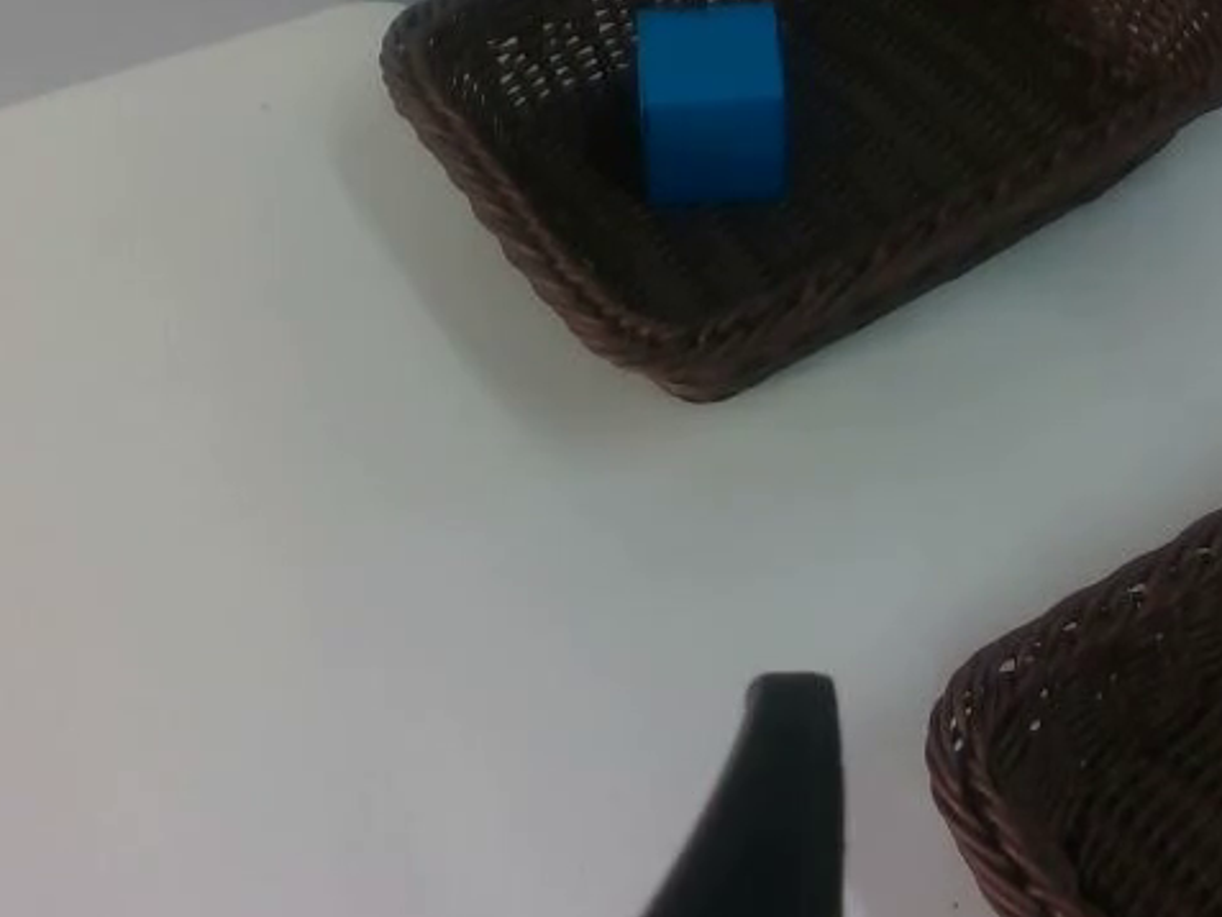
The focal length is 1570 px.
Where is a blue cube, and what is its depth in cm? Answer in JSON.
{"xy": [708, 62], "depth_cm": 54.4}
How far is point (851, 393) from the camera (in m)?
0.547
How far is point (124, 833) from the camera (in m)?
0.454
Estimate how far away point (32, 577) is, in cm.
50.4
